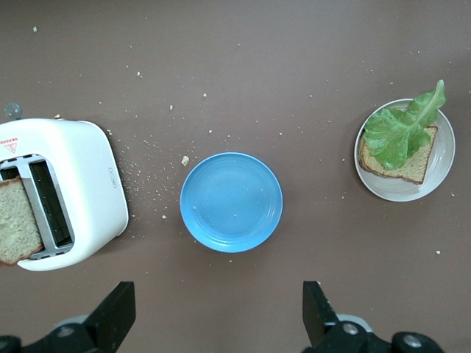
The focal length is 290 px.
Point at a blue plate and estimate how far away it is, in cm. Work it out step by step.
Position in the image: (231, 198)
Endpoints: (180, 202), (282, 202)
Size in pixels = 282 - 180 = 102 px
Actual size ≈ 19.7 cm
Distance = focal length · actual size / size in pixels = 290 · 19.7 / 102 = 56.0 cm
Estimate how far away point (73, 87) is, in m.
0.54
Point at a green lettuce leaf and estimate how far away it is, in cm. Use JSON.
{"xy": [394, 132], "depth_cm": 51.8}
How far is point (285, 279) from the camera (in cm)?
59.8
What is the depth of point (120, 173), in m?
0.56
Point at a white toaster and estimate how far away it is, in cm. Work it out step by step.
Position in the image: (62, 159)
Endpoints: (48, 119), (78, 262)
Size in pixels = √((78 - 48)² + (262 - 119)²) = 146 px
Actual size ≈ 21.0 cm
Distance = focal length · actual size / size in pixels = 290 · 21.0 / 146 = 41.7 cm
